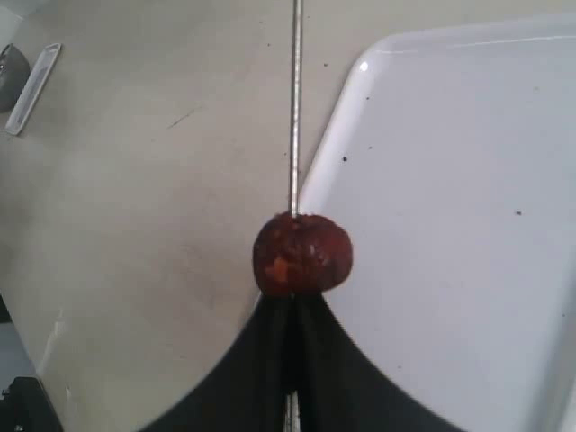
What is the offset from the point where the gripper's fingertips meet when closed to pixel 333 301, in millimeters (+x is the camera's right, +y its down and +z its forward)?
(28, 31, 158)

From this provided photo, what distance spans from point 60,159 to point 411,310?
27.63 inches

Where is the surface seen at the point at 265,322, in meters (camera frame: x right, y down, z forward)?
(-0.005, 0.027, 0.096)

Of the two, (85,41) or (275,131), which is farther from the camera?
(85,41)

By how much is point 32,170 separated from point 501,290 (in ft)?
2.88

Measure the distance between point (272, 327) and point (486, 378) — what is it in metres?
0.16

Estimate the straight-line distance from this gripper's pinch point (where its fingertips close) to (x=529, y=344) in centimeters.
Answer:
13.7

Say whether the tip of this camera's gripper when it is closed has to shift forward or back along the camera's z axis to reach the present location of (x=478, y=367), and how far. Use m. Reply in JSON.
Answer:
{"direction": "forward", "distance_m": 0.090}

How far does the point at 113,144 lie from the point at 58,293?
0.692 ft

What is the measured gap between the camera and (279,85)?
1.327 ft

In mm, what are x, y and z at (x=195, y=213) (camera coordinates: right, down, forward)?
(-86, 14, 421)

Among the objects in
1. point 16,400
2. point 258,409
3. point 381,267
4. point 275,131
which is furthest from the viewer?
point 16,400

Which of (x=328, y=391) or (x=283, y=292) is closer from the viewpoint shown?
(x=328, y=391)

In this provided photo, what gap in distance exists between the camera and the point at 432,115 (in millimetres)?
277

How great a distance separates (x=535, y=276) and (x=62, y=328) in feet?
1.66

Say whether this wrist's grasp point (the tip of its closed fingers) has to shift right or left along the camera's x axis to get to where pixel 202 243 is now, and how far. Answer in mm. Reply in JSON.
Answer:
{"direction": "left", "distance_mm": 77}

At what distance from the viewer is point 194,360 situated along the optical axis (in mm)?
348

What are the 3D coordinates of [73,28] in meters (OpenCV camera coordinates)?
(-0.504, -0.404, 1.058)

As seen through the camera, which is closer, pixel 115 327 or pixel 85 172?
pixel 115 327

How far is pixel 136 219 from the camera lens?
1.635 ft

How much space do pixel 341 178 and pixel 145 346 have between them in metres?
0.24

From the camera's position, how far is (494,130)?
247 millimetres

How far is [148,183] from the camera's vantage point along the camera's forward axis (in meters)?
0.51

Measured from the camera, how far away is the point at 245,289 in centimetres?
33.8

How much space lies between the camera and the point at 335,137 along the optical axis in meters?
0.32

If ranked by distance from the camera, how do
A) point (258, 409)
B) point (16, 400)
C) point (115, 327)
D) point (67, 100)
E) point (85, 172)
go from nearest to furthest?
point (258, 409) < point (115, 327) < point (16, 400) < point (85, 172) < point (67, 100)

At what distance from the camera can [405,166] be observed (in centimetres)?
27.8
